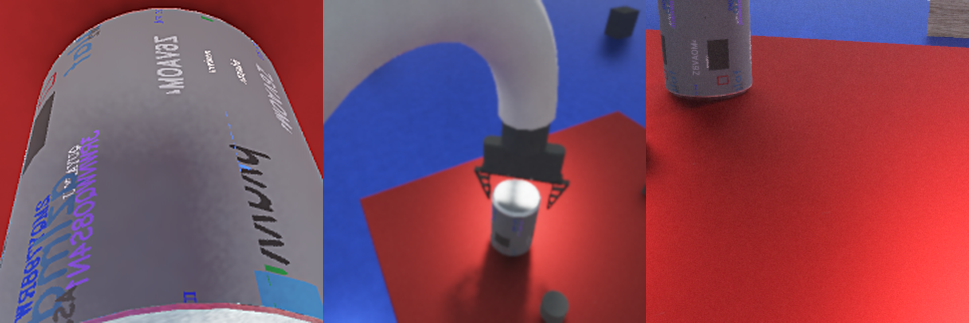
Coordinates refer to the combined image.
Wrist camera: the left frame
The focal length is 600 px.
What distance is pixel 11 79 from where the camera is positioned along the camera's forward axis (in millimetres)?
175

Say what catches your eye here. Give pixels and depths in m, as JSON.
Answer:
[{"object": "can", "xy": [177, 239], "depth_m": 0.088}]

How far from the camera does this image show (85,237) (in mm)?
93

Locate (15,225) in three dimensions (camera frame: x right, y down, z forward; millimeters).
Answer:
(-28, 12, 116)

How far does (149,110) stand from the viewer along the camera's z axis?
11.8 centimetres

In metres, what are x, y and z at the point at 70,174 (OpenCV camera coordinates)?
(-0.017, 0.002, 0.110)

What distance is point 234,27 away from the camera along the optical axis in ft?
0.54

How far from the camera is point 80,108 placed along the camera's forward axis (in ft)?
0.42

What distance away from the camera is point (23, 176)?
0.434 ft

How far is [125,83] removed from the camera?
0.13m

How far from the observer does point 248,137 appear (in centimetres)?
11.5
